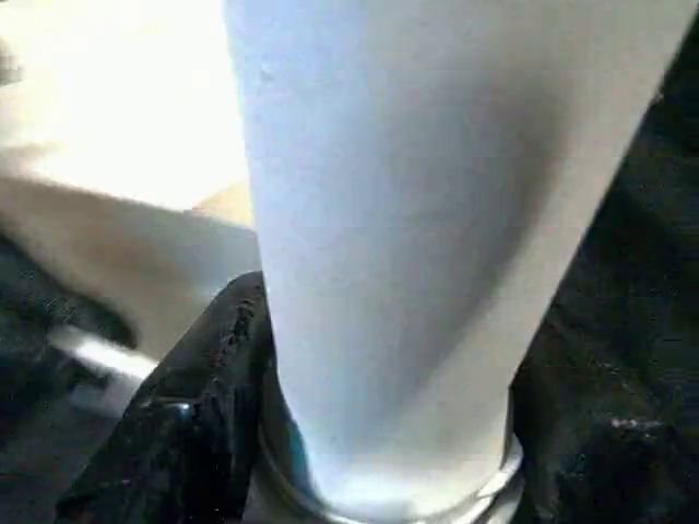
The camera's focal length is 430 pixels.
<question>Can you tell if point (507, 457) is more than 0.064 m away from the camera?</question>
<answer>yes</answer>
